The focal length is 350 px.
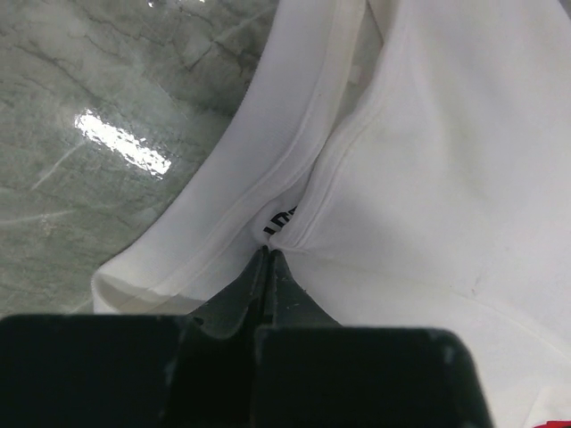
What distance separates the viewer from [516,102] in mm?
136

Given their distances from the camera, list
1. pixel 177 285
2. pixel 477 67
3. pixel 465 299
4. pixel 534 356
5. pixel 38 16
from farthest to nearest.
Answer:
pixel 534 356 → pixel 465 299 → pixel 177 285 → pixel 477 67 → pixel 38 16

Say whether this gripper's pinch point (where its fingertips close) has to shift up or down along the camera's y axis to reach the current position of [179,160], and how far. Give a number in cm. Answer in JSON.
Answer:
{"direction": "up", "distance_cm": 3.8}

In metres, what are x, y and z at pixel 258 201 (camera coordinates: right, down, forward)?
(-0.010, -0.006, 0.138)

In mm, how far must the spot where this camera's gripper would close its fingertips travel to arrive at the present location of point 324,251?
23

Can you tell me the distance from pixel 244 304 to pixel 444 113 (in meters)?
0.105

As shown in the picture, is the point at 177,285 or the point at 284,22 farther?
the point at 177,285

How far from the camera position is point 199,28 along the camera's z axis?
0.111 metres

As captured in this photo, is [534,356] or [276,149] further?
[534,356]

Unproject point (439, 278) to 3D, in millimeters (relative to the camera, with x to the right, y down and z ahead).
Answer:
(75, 30, 168)

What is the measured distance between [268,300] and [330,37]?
8.9cm

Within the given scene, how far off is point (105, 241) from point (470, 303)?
176mm

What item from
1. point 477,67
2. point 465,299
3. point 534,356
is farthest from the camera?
point 534,356

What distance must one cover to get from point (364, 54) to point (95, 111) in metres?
0.094

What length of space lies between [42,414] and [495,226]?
0.178 meters

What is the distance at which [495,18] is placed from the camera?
0.396 feet

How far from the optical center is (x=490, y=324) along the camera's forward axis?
0.613ft

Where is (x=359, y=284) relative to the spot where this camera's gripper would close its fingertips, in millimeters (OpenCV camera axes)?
(41, 14, 13)

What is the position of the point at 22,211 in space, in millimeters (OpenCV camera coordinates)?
(-97, -2, 128)

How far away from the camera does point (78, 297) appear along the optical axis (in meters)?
0.148

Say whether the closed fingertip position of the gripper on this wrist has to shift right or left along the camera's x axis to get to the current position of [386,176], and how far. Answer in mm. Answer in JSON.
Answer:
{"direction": "right", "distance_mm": 47}

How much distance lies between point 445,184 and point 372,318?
0.241 ft

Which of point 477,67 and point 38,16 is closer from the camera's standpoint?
point 38,16

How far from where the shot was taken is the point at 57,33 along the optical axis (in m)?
0.106

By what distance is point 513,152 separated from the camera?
5.71 inches

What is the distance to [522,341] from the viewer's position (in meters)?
0.197

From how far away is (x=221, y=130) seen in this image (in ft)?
0.414
